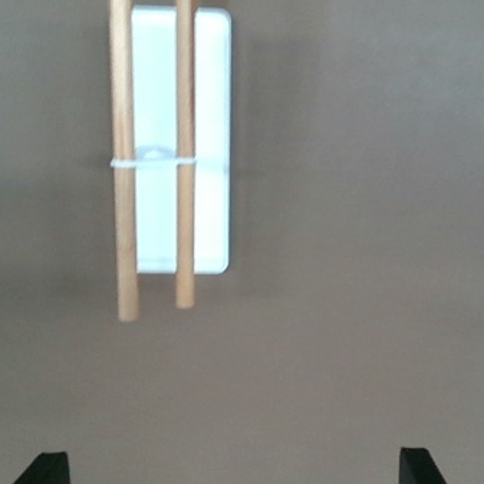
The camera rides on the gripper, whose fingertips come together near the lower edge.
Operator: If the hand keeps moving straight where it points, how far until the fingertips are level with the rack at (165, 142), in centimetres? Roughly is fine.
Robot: ~35 centimetres.
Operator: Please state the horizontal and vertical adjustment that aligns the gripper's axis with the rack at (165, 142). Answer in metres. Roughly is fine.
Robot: 0.09 metres to the left and 0.13 metres up.
